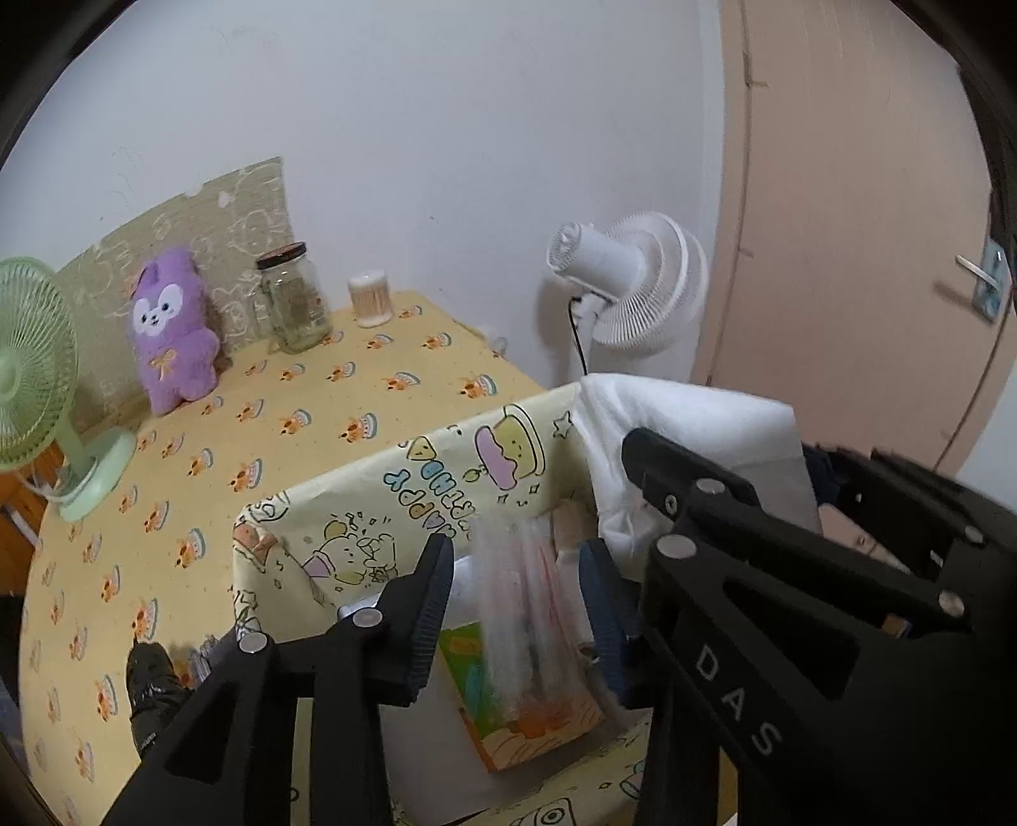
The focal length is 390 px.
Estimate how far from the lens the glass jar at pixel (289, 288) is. About 41.0 centimeters.
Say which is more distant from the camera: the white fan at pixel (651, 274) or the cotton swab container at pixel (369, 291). The white fan sits farther back.
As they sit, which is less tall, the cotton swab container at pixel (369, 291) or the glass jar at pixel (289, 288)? It's the cotton swab container.
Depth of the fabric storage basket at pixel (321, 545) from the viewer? The fabric storage basket at pixel (321, 545) sits about 16.0 centimeters away.
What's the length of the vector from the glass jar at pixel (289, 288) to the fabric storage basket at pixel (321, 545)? Looks like 40.0 centimeters.
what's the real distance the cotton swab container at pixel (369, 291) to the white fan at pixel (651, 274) ~45.3 centimeters
